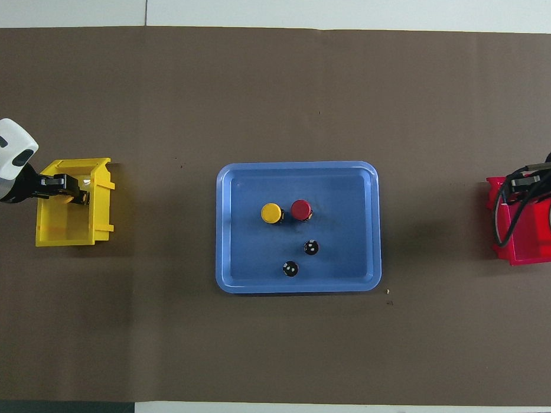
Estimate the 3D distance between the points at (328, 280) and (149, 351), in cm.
38.8
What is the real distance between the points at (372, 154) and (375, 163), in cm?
2.5
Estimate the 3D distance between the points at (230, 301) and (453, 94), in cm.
65.3
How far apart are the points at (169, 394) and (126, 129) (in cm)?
56.0
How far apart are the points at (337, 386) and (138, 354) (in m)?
0.405
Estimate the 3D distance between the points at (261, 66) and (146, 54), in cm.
25.2
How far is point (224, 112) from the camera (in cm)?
88.1
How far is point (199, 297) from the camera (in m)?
0.839
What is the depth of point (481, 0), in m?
0.911
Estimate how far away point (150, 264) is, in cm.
84.0
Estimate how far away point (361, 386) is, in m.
0.814
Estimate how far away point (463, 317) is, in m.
0.832
